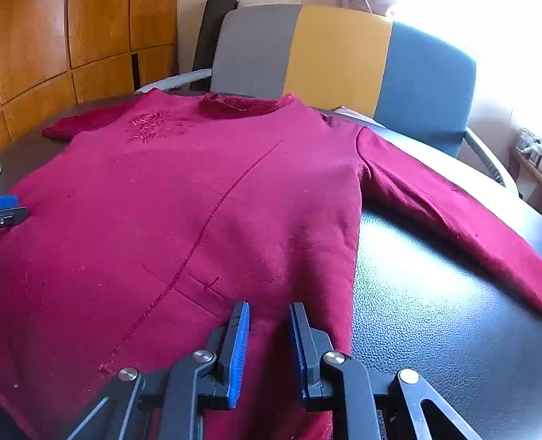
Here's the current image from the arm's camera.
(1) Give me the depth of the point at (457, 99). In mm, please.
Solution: About 643 mm.
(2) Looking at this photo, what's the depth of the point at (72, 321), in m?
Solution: About 0.102 m.
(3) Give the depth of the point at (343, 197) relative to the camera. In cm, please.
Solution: About 18.2 cm.
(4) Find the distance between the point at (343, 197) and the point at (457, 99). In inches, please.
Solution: About 35.9 in.
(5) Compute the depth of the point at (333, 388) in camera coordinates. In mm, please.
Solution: About 64 mm.
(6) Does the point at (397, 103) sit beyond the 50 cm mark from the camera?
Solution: Yes.
